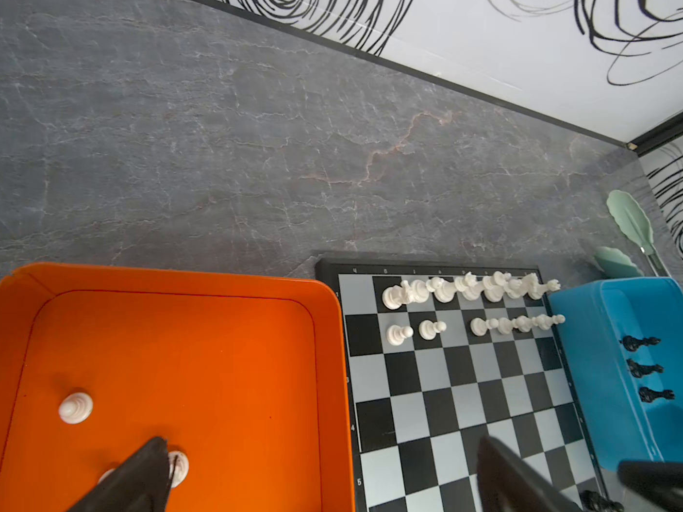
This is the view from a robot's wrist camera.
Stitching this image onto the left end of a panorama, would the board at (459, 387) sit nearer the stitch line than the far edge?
Yes.
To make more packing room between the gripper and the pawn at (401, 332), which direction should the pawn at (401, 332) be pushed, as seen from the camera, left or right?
Right.
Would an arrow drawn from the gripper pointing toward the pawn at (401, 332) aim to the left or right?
Right.
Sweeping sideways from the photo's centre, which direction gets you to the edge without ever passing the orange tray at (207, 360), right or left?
Right.
